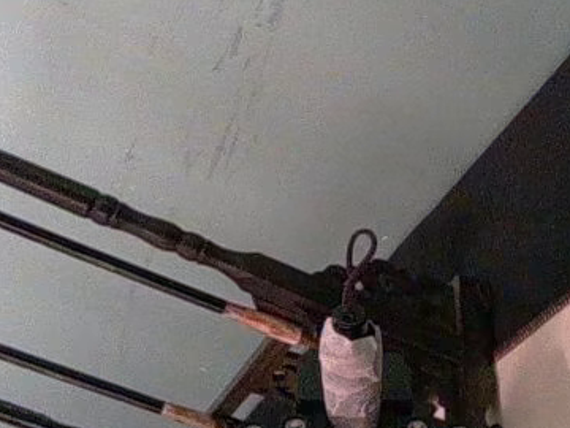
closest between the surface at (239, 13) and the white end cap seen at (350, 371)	the white end cap seen at (350, 371)
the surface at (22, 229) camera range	11 inches
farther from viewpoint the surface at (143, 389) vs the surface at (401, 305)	the surface at (143, 389)
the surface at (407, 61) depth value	15 inches
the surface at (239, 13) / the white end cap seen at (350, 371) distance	11 inches
